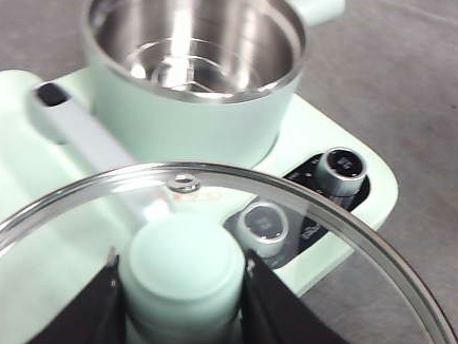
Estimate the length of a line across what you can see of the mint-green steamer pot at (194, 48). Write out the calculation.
Real size ≈ 14.0 cm
Opposite edges: (87, 58), (301, 69)
Size in the image = √((301 - 87)² + (69 - 58)²) = 214 px
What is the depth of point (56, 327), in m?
0.086
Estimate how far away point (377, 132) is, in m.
0.478
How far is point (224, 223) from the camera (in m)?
0.283
